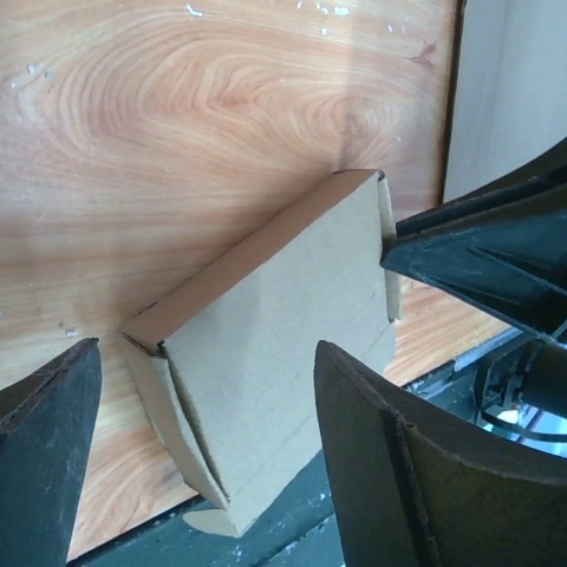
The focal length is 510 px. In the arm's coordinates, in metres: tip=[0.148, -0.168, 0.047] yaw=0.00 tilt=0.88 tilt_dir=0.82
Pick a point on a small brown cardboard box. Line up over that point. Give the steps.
Small brown cardboard box: pixel (297, 289)
Going straight down, the gripper lands at: (169, 329)
Offset right in the picture ~ 0.059 m
Offset up in the picture ~ 0.003 m
Picture right, in the arm's axes = (cos(yaw), sin(yaw)) = (cos(0.00), sin(0.00)) = (1.000, 0.000)
Picture up, in the arm's axes = (-sin(yaw), cos(yaw)) = (0.000, 1.000)
Move = offset right * picture right + offset up * picture up = 0.059 * (1.000, 0.000) + 0.003 * (0.000, 1.000) = (0.059, 0.003) m
Target = tip + move = (0.148, -0.168) + (0.059, 0.003) = (0.207, -0.165) m
Distance to move = sqrt(0.059**2 + 0.003**2) = 0.059 m
Lined up before the move (within 0.02 m)? 0.059 >= 0.02, so no
